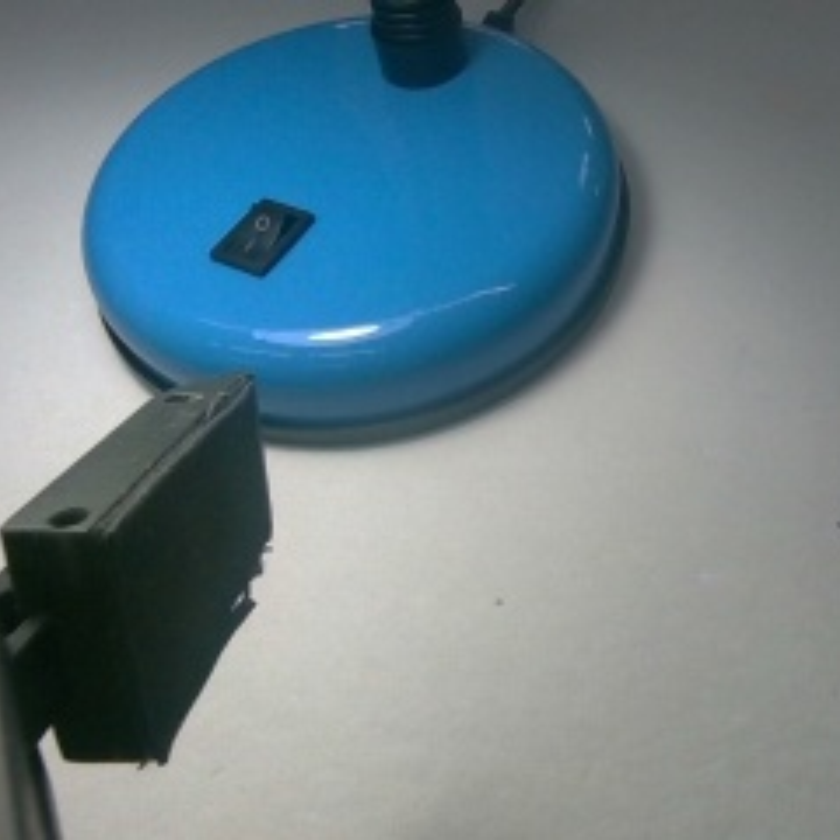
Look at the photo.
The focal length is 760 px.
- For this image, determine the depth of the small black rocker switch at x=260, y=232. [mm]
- 175 millimetres from the camera.
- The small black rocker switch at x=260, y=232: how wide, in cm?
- Something like 2.0 centimetres.
